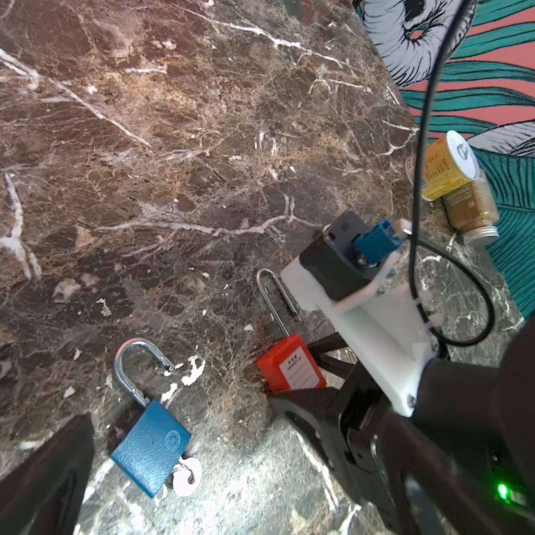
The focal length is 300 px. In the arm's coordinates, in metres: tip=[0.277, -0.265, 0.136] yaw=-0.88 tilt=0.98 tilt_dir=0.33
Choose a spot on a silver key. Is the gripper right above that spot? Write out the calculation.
Silver key: pixel (185, 478)
Where the gripper would land: (145, 419)
Offset right in the image ≈ 0.030 m
Offset up in the image ≈ -0.033 m
Image right, in the arm's axes = (cos(yaw), sin(yaw)) = (cos(-0.88), sin(-0.88)) = (0.637, -0.771)
Image up, in the arm's axes = (-sin(yaw), cos(yaw)) = (0.771, 0.637)
Move = offset right * image right + offset up * image up = 0.030 * (0.637, -0.771) + (-0.033) * (0.771, 0.637) = (-0.006, -0.044) m
New position = tip + move = (0.277, -0.265) + (-0.006, -0.044) = (0.271, -0.309) m
Length of the move = sqrt((-0.006)^2 + (-0.044)^2) = 0.044 m
Lined up (within 0.02 m)? 0.044 >= 0.02, so no
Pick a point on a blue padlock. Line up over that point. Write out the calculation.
Blue padlock: pixel (150, 445)
Where the gripper would land: (145, 419)
Offset right in the image ≈ 0.003 m
Offset up in the image ≈ -0.013 m
Image right, in the arm's axes = (cos(yaw), sin(yaw)) = (cos(-0.88), sin(-0.88)) = (0.637, -0.771)
Image up, in the arm's axes = (-sin(yaw), cos(yaw)) = (0.771, 0.637)
Move = offset right * image right + offset up * image up = 0.003 * (0.637, -0.771) + (-0.013) * (0.771, 0.637) = (-0.008, -0.011) m
New position = tip + move = (0.277, -0.265) + (-0.008, -0.011) = (0.269, -0.276) m
Length of the move = sqrt((-0.008)^2 + (-0.011)^2) = 0.014 m
Lined up before the move (within 0.02 m)? 0.014 < 0.02, so yes
